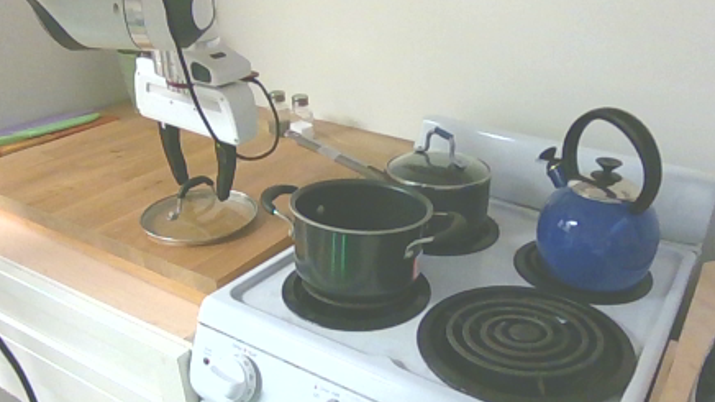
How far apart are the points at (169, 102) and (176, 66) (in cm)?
8.3
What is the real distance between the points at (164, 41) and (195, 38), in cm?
3.6
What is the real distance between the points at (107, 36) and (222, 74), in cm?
13.5
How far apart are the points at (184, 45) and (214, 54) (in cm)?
9.3
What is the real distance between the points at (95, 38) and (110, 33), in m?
0.020
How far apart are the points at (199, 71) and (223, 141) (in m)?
0.100
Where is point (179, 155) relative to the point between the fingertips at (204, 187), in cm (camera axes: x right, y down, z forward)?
-3.4, -4.7, -0.5
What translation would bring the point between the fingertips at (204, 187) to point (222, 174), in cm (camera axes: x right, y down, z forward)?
4.0, -1.3, -5.3
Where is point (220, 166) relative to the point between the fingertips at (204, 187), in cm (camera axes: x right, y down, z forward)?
3.9, -2.4, -5.9
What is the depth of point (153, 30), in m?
0.698
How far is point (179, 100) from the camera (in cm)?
86.3
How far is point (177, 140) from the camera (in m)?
0.926
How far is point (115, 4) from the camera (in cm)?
68.5
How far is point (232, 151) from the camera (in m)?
0.882
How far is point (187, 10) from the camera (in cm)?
70.1
